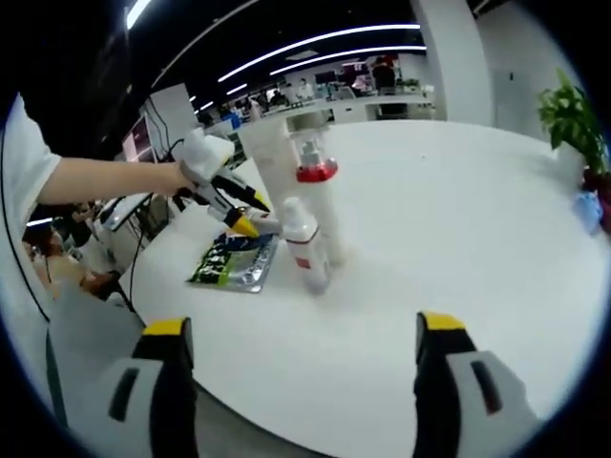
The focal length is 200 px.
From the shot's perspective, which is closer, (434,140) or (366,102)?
(434,140)

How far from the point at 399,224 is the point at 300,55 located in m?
5.729

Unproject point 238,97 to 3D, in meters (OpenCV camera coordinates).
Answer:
(-1.741, -3.482, 4.316)

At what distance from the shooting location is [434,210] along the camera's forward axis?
0.277 meters

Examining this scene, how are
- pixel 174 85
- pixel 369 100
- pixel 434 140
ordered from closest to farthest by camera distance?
pixel 434 140, pixel 369 100, pixel 174 85

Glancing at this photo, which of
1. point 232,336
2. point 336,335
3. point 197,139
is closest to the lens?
point 336,335

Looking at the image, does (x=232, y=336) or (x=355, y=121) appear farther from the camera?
(x=355, y=121)

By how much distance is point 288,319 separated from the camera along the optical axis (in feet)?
0.685

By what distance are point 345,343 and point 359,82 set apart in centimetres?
497.9

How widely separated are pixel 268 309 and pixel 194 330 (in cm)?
11.6

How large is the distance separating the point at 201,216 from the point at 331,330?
46.8 cm

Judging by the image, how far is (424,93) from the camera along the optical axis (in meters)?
3.218

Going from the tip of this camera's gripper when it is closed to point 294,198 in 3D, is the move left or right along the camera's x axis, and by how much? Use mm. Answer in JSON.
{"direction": "left", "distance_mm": 19}

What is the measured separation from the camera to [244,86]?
13.771 feet

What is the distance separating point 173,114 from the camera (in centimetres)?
331.0

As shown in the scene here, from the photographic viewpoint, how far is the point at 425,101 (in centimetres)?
163.7

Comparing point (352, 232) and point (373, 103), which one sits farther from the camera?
point (373, 103)

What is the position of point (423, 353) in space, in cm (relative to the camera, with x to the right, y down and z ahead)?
(5.4, 5.7, 6.5)

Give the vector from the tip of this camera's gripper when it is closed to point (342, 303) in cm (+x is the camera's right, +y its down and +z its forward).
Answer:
(3.1, 2.8, 8.0)

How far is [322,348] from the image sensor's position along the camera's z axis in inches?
6.75

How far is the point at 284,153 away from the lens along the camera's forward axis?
203 mm

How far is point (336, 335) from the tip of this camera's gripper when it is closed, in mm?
77

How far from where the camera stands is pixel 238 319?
0.734ft

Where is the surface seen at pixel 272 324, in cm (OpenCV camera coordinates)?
(-3.5, 11.0, 20.7)

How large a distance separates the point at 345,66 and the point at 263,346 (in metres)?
5.289

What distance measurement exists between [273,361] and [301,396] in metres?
0.049

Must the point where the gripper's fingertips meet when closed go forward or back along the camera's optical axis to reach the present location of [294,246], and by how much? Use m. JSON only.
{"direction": "forward", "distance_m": 0.062}
